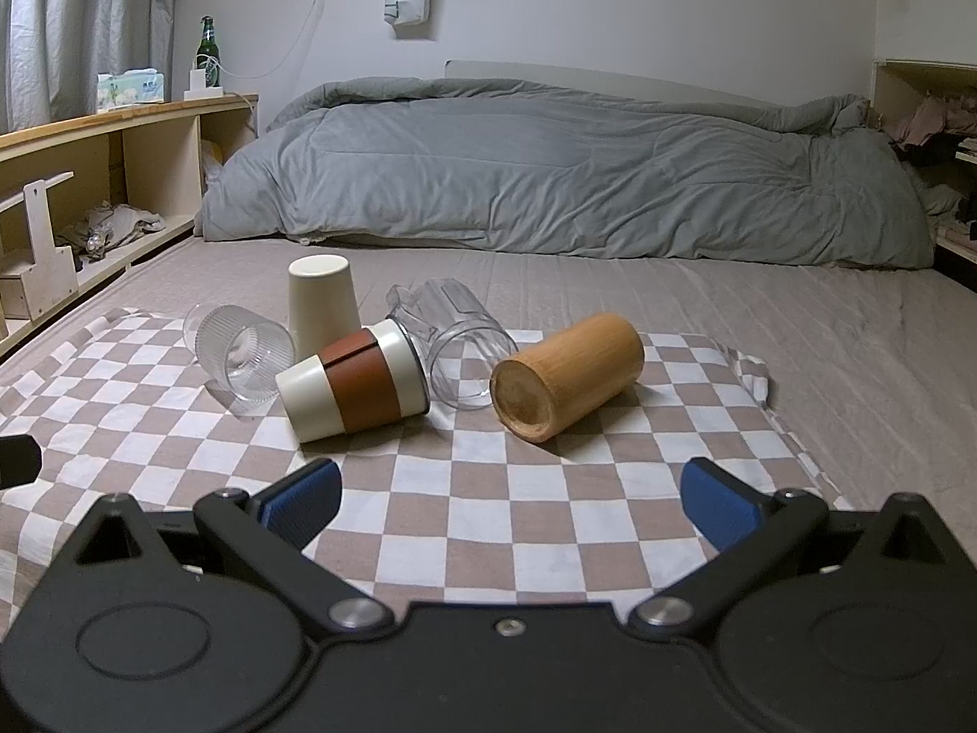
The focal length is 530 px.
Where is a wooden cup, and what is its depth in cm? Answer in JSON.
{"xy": [557, 381], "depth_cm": 36.5}
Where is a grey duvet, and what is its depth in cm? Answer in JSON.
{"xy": [478, 164], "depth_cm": 106.4}
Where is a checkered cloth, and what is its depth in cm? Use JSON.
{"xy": [454, 508], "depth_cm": 31.9}
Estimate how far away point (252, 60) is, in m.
1.21
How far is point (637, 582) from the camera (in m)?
0.27
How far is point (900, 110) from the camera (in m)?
1.28
